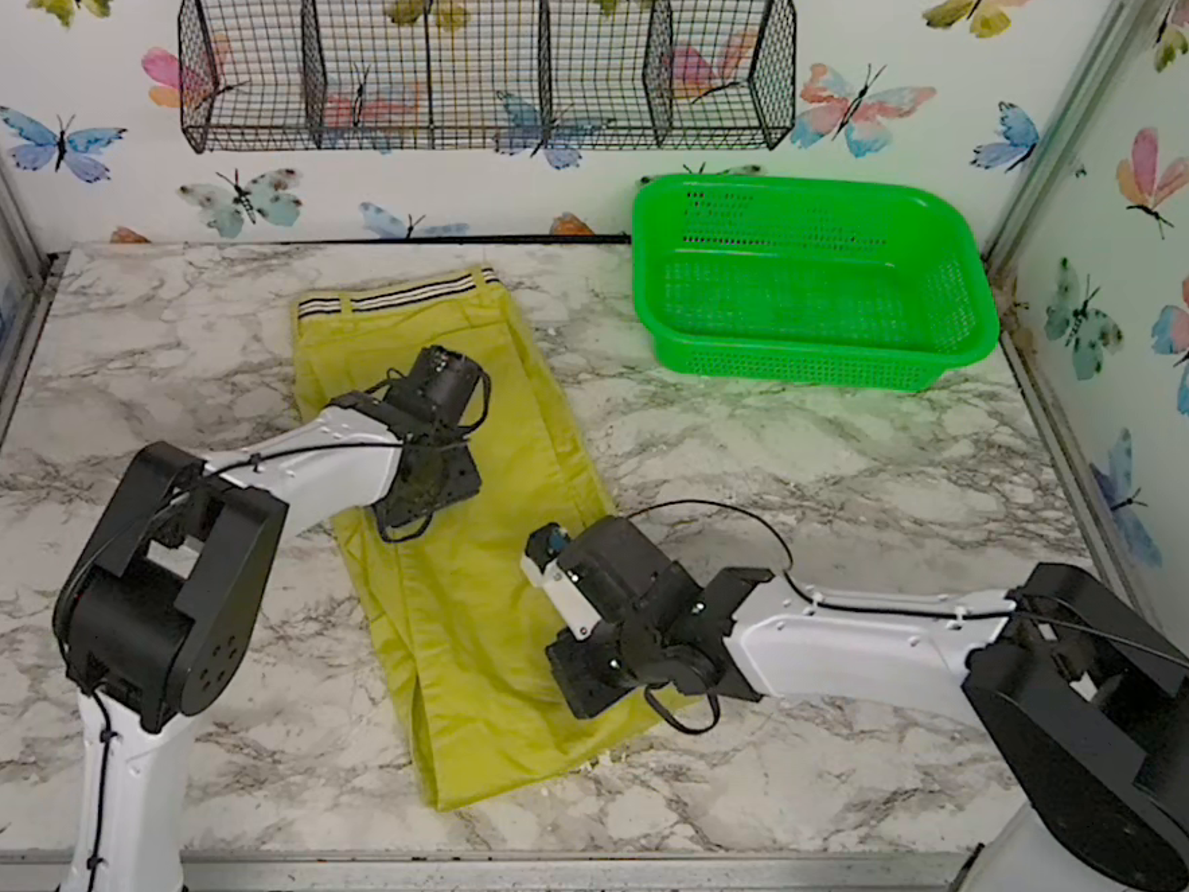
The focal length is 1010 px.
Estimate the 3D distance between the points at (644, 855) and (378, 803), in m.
0.221
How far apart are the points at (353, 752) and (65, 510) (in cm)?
38.8
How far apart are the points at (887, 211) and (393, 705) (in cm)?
77.7
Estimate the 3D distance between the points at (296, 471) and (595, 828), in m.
0.433
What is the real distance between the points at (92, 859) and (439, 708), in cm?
31.7
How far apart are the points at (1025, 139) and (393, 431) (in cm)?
85.0
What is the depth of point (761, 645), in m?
0.619
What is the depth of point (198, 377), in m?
1.119
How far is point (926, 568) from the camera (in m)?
0.982
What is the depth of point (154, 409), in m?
1.100
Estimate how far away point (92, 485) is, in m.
1.037
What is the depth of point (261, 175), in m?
1.196
